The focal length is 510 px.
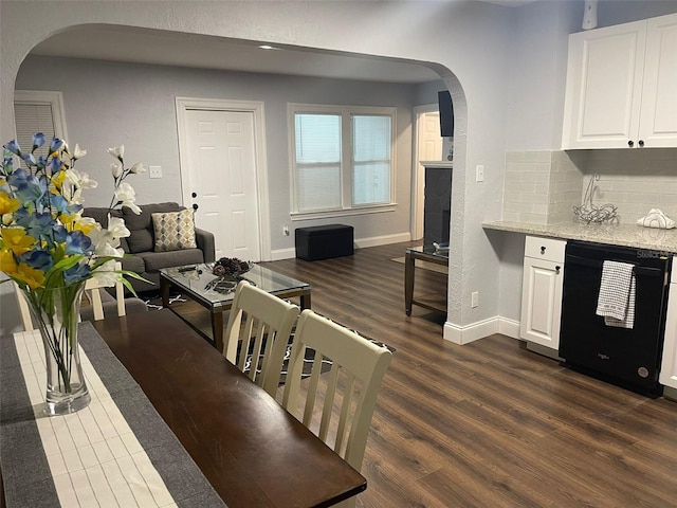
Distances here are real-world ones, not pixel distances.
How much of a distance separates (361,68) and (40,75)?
3417 millimetres

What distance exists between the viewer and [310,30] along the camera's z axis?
2742 mm

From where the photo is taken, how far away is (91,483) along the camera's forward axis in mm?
1043

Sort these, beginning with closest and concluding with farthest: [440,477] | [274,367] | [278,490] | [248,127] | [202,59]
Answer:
[278,490], [274,367], [440,477], [202,59], [248,127]

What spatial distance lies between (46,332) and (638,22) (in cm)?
346

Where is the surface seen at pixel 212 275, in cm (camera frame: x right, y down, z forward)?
(-104, 18, 418)

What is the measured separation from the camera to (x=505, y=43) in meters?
3.64

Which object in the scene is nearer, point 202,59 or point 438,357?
point 438,357

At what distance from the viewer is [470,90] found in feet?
11.6

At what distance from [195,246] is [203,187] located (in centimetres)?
113

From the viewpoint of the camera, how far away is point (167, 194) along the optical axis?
19.7 feet

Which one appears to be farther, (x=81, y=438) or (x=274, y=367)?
(x=274, y=367)

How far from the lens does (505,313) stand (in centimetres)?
400

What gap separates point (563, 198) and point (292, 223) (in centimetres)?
407

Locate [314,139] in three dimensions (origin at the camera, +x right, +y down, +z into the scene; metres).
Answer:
(-0.33, -1.60, 7.10)

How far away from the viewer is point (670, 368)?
111 inches

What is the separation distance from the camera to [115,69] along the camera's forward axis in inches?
216

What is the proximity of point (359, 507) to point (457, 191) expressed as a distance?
7.70 feet

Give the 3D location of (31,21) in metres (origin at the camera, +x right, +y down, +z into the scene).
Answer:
(-1.22, -0.92, 2.02)

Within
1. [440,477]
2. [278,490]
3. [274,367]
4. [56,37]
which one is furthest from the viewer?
[56,37]

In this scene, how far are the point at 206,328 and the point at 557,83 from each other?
10.5 ft

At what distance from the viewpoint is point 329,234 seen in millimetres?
6914

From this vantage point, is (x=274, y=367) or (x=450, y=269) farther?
(x=450, y=269)
